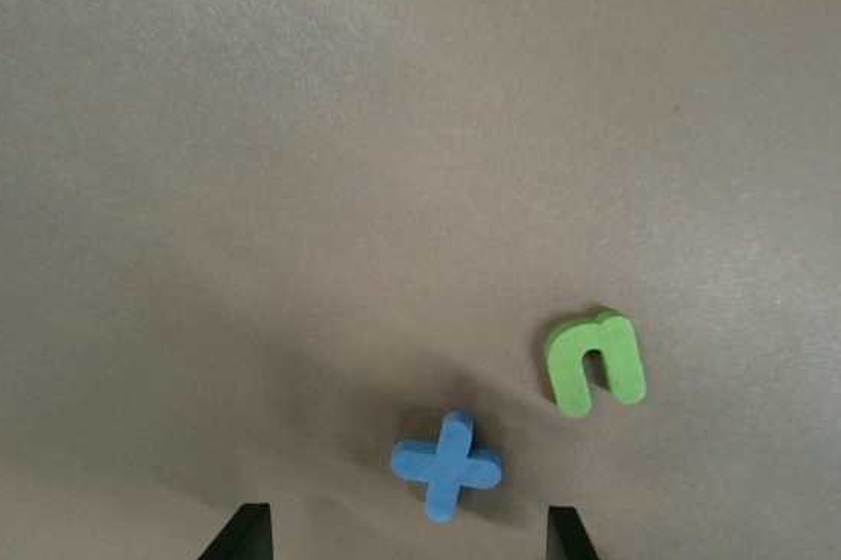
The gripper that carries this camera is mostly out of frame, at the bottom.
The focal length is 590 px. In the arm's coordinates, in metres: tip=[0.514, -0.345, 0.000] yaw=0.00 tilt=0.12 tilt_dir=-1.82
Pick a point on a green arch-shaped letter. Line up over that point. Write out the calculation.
Green arch-shaped letter: pixel (607, 334)
Spot straight below the gripper: (410, 534)
Gap right in the picture ≈ 0.052 m
Gap up in the picture ≈ 0.061 m
Picture right, in the arm's axes = (cos(yaw), sin(yaw)) = (cos(0.00), sin(0.00)) = (1.000, 0.000)
Picture up, in the arm's axes = (-sin(yaw), cos(yaw)) = (0.000, 1.000)
Move = gap right · picture right + gap up · picture up = 0.052 · (1.000, 0.000) + 0.061 · (0.000, 1.000) = (0.052, 0.061) m
New position = tip + move = (0.514, -0.345) + (0.052, 0.061) = (0.566, -0.284) m
Length of the move = √(0.052² + 0.061²) = 0.080 m
Lined up already (within 0.02 m)? 0.080 ≥ 0.02, so no
